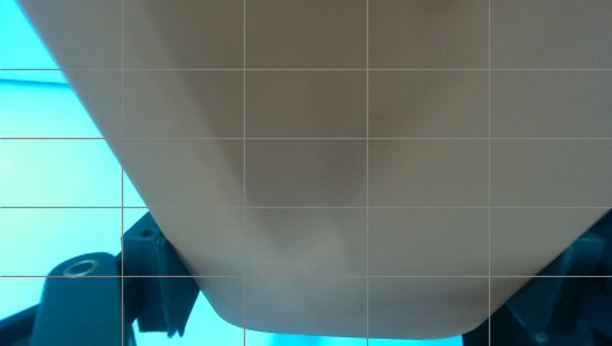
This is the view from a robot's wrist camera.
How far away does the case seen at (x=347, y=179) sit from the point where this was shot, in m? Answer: about 0.05m
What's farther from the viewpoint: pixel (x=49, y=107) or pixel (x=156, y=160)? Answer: pixel (x=49, y=107)
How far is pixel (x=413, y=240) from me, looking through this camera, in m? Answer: about 0.06m
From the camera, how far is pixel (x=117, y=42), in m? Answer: about 0.04m
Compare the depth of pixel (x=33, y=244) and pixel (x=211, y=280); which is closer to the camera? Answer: pixel (x=211, y=280)
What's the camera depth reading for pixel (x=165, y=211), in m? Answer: about 0.06m
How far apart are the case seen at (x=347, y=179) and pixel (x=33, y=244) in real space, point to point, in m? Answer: about 0.21m
